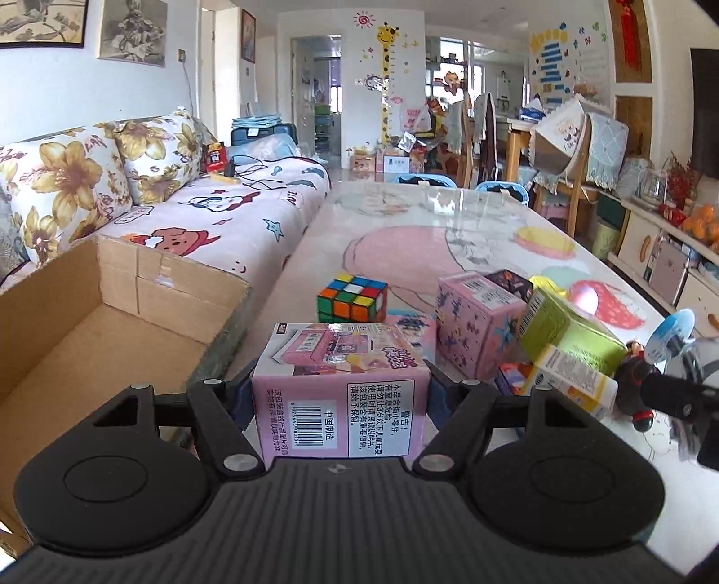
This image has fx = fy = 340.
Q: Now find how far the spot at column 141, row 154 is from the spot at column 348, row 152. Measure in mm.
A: Approximately 3201 millimetres
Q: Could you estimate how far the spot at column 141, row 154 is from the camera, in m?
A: Approximately 1.004 metres
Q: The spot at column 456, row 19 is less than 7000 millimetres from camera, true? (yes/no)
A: Yes
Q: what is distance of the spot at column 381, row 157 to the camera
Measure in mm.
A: Approximately 3634 millimetres
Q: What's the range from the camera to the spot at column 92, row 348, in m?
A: Approximately 0.263 metres
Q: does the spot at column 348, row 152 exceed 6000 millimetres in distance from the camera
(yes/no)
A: No
